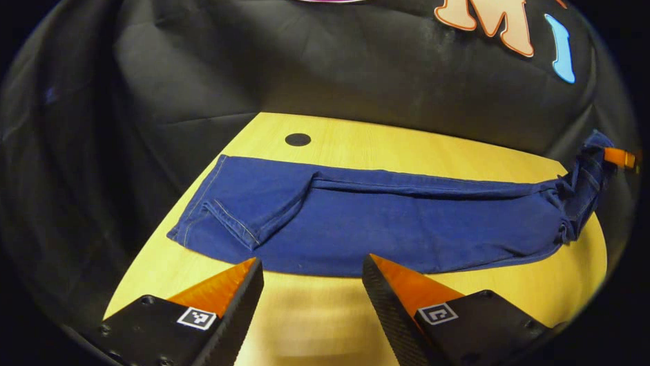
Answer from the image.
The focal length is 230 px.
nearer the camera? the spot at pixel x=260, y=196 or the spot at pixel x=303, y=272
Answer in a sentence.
That's the spot at pixel x=303, y=272.
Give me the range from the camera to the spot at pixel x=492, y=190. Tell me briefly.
Estimated at 32.6 cm.
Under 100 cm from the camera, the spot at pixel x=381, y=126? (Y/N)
Y
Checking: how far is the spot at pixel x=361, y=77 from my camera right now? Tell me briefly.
About 42.9 cm.
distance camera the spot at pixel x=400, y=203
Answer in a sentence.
The spot at pixel x=400, y=203 sits about 31.5 cm away.
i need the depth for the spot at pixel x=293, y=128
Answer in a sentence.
The spot at pixel x=293, y=128 sits about 48.7 cm away.
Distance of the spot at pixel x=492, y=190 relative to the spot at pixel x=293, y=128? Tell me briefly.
Looks like 44.7 cm.
